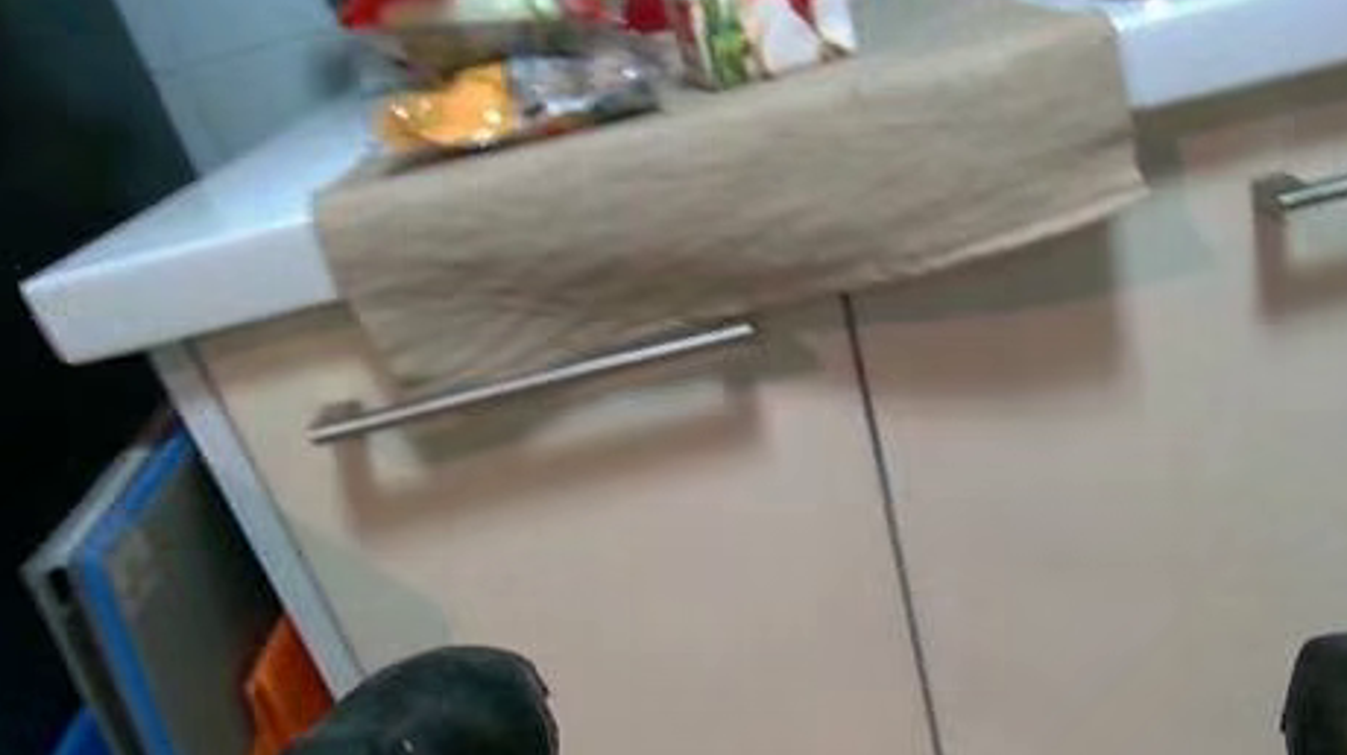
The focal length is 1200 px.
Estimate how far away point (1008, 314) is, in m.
0.544
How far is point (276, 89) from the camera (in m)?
0.946
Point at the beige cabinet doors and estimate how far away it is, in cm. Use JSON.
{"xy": [1052, 583], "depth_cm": 62.7}
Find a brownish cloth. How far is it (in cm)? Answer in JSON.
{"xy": [733, 182], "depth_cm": 47.8}
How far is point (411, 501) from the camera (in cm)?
55.8
